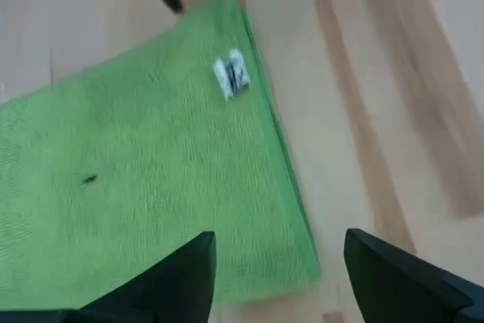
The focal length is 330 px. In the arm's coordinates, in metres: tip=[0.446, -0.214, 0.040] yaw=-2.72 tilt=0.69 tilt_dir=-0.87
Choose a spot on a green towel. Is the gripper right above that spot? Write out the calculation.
Green towel: pixel (39, 234)
Spot straight below the gripper: (291, 257)
Offset right in the picture: about -0.141 m
Offset up in the picture: about 0.016 m
Picture right, in the arm's axes = (cos(yaw), sin(yaw)) = (cos(-2.72), sin(-2.72)) = (-0.912, -0.409)
Picture up, in the arm's axes = (-sin(yaw), cos(yaw)) = (0.409, -0.912)
Move = offset right * picture right + offset up * picture up = -0.141 * (-0.912, -0.409) + 0.016 * (0.409, -0.912) = (0.135, 0.043) m
Target = tip + move = (0.446, -0.214) + (0.135, 0.043) = (0.581, -0.171) m
Length of the move = sqrt(0.135^2 + 0.043^2) = 0.142 m
Lined up (within 0.02 m)? 0.142 >= 0.02, so no
